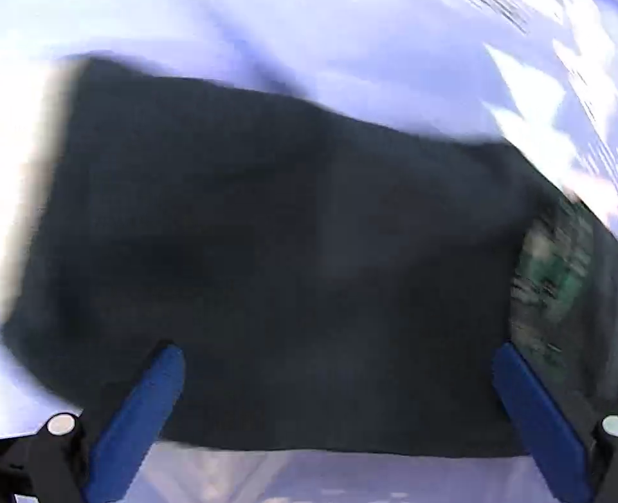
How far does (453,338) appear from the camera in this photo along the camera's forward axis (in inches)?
7.81

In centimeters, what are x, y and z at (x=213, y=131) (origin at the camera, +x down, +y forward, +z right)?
(-5.0, 15.9, -4.1)

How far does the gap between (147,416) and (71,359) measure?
0.286 ft

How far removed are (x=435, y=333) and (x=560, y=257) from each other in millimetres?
88

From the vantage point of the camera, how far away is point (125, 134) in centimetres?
15.2

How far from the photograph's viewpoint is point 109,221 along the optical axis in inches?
5.99

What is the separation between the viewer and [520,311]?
0.20 meters

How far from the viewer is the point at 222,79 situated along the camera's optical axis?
188 mm

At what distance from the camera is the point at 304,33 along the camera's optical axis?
20.1cm

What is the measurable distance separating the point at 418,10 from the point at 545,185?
14.4 cm

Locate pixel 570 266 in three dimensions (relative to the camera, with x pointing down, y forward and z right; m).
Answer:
(0.010, 0.191, 0.149)

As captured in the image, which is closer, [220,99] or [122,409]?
[122,409]

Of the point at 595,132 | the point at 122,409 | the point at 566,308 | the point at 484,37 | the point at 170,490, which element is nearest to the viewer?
the point at 122,409

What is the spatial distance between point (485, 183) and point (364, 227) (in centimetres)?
8.3

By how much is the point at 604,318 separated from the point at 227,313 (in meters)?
0.22

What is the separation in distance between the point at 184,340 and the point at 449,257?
0.448 feet

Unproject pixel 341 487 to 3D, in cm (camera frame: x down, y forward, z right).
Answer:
(12.3, 17.9, 1.5)

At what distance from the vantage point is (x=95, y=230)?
0.15m

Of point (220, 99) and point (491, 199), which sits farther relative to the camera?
point (491, 199)

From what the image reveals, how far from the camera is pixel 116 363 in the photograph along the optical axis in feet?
0.50

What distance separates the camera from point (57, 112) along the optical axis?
160mm

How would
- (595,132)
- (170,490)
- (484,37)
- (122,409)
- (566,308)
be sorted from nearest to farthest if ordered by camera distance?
(122,409) → (170,490) → (566,308) → (484,37) → (595,132)

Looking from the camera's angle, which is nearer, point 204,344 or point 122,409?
point 122,409
